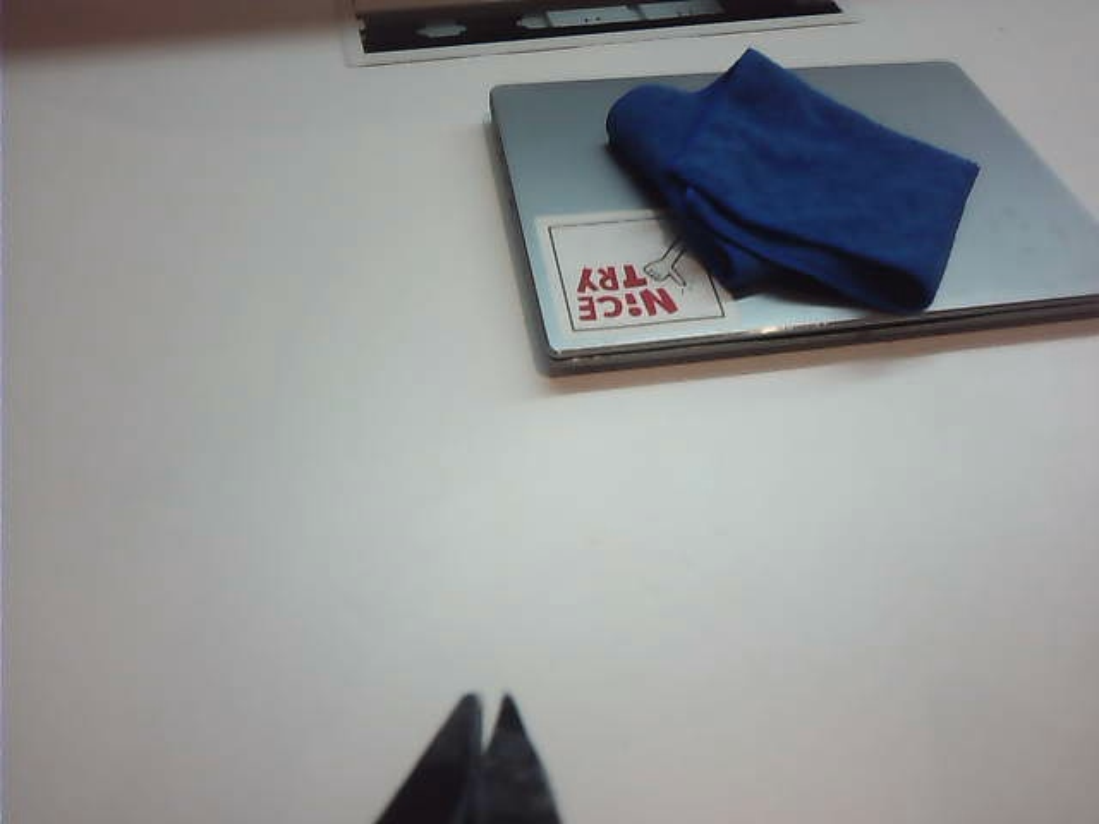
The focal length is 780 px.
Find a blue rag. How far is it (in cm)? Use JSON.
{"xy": [780, 181], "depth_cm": 42.9}
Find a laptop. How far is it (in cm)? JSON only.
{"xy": [624, 296], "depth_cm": 39.1}
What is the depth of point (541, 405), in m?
0.371
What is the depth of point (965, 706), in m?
0.293
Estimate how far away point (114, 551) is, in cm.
31.6
